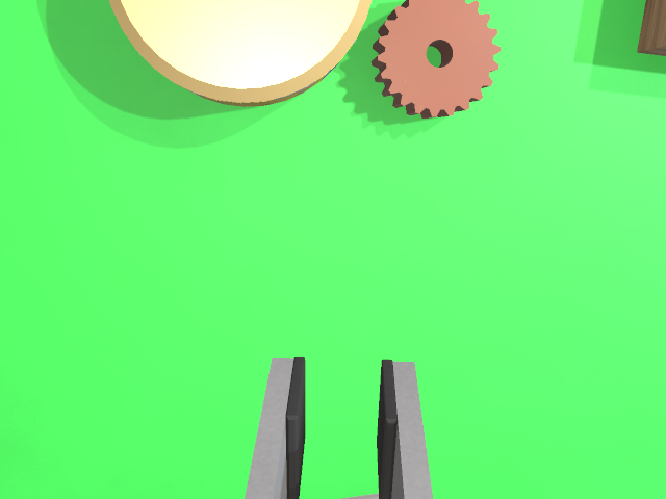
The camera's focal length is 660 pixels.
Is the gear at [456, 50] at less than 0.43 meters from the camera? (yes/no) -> Yes
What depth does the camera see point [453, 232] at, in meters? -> It's 0.256 meters away.
